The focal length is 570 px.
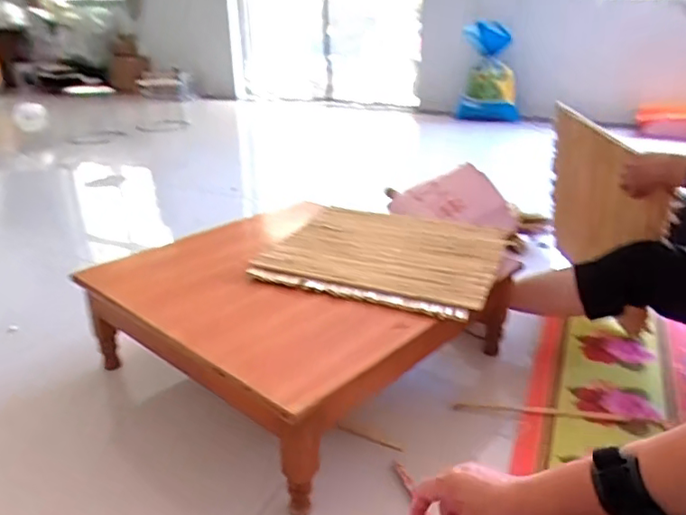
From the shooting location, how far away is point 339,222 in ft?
4.362

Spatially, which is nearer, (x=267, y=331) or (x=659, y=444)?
(x=659, y=444)

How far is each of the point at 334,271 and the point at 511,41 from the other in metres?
1.792

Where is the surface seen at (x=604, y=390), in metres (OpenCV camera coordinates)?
(0.523, 0.267, 1.149)

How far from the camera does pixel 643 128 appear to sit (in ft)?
7.734

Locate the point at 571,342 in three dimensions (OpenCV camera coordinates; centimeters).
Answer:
(53.8, 20.1, 134.8)

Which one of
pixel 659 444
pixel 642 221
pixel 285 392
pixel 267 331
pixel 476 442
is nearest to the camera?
pixel 659 444

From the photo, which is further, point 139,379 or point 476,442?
point 139,379

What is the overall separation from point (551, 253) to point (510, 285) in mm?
650

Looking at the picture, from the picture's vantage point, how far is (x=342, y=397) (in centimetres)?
84.0

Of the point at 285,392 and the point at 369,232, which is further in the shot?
the point at 369,232

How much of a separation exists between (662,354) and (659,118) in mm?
1382

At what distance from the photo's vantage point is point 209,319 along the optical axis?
3.175 ft

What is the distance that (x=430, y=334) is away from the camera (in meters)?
1.000

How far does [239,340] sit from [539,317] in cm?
69.9

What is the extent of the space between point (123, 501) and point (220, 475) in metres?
0.308

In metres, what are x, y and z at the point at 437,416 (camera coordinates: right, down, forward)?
(0.178, 0.300, 1.081)

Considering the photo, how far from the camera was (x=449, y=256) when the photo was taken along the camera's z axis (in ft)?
3.963

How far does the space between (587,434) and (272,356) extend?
0.601 m

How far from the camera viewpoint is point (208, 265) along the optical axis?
1.110m

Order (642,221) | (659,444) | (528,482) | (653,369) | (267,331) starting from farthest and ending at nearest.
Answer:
1. (642,221)
2. (653,369)
3. (267,331)
4. (528,482)
5. (659,444)

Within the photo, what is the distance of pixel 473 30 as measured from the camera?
2.431m

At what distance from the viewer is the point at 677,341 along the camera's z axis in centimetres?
123.9
